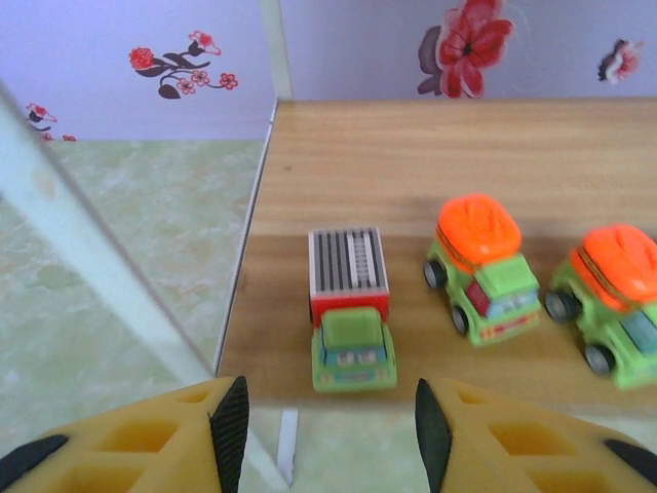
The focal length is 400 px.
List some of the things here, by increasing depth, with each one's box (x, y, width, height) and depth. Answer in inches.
1. green toy truck: [309, 228, 88, 164]; 5.2 in
2. green toy truck: [545, 224, 112, 164]; 5.4 in
3. green toy truck: [424, 194, 118, 153]; 5.7 in

